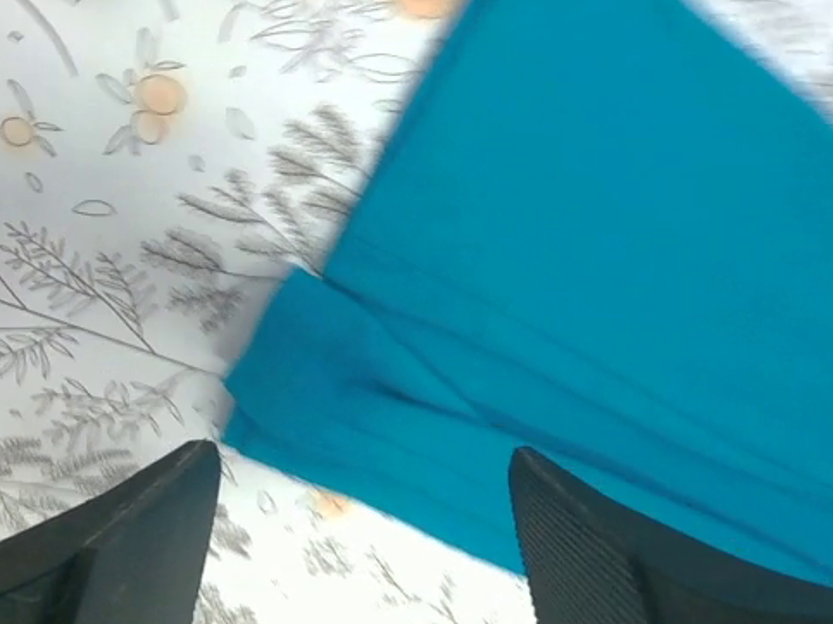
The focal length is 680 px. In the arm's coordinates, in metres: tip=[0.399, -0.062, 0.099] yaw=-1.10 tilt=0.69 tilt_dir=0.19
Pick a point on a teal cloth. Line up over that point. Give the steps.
Teal cloth: at (616, 259)
Spot straight below the gripper: (310, 385)
Offset right in the image ≈ 0.109 m
Offset up in the image ≈ 0.040 m
Image right, in the arm's axes = (cos(yaw), sin(yaw)) = (cos(-1.10), sin(-1.10)) = (0.454, -0.891)
Image up, in the arm's axes = (-sin(yaw), cos(yaw)) = (0.891, 0.454)
Move = offset right × image right + offset up × image up = 0.109 × (0.454, -0.891) + 0.040 × (0.891, 0.454) = (0.085, -0.079) m
Target = tip + move = (0.399, -0.062) + (0.085, -0.079) = (0.484, -0.141) m
Length of the move = √(0.085² + (-0.079)²) = 0.116 m
Lined up already (within 0.02 m)? 0.116 ≥ 0.02, so no
